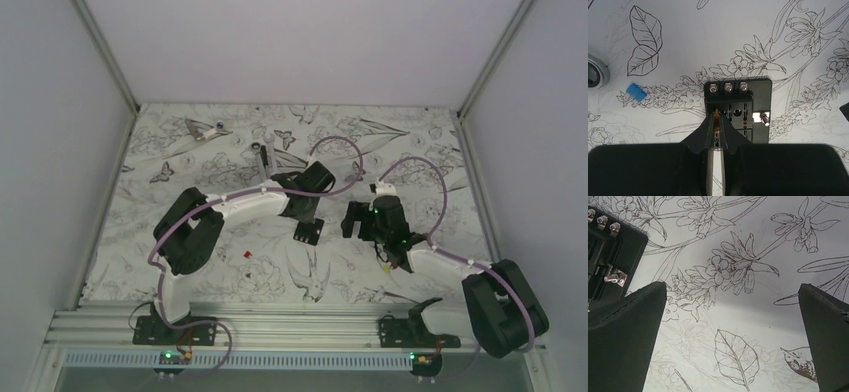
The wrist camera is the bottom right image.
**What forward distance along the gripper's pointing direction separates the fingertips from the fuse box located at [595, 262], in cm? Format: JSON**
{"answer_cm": 3.8}

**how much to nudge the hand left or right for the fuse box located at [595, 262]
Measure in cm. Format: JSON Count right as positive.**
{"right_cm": -11.0}

